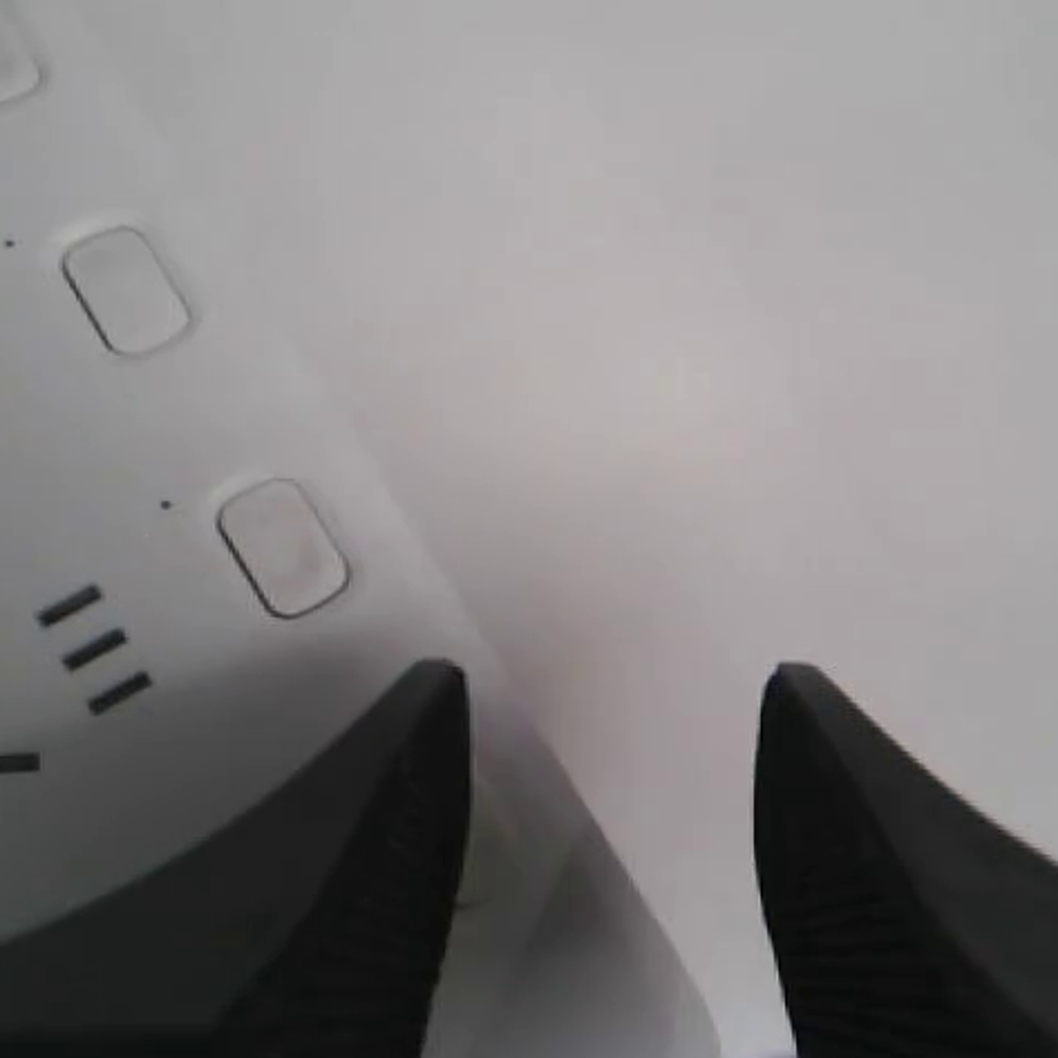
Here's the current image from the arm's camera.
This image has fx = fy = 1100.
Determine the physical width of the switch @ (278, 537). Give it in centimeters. 1.1 cm
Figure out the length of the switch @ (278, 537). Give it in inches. 0.7 in
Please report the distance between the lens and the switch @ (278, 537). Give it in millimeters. 144 mm
